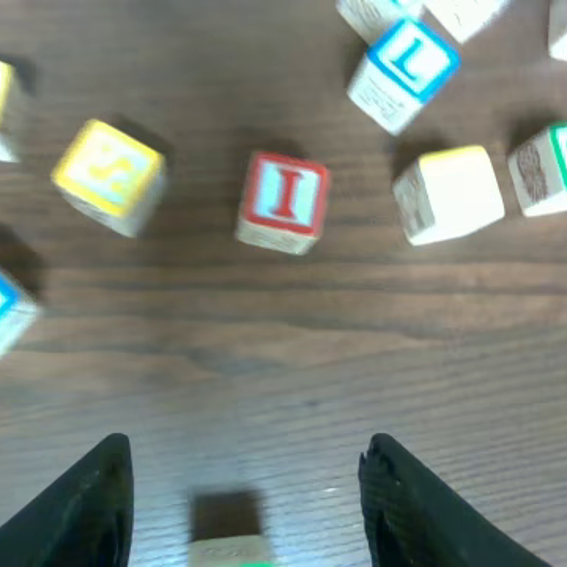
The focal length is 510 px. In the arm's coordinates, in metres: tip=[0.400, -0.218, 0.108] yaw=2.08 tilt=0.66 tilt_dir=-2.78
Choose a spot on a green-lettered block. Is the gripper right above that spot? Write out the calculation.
Green-lettered block: pixel (232, 545)
Going straight down, the gripper lands at: (207, 420)
Offset right in the picture ≈ 0.011 m
Offset up in the picture ≈ -0.048 m
Picture right, in the arm's axes = (cos(yaw), sin(yaw)) = (cos(2.08), sin(2.08)) = (-0.487, 0.873)
Picture up, in the arm's axes = (-sin(yaw), cos(yaw)) = (-0.873, -0.487)
Move = offset right * picture right + offset up * picture up = 0.011 * (-0.487, 0.873) + (-0.048) * (-0.873, -0.487) = (0.037, 0.033) m
Target = tip + move = (0.400, -0.218) + (0.037, 0.033) = (0.437, -0.185) m
Length of the move = sqrt(0.037^2 + 0.033^2) = 0.050 m
Lined up (within 0.02 m)? 0.050 >= 0.02, so no
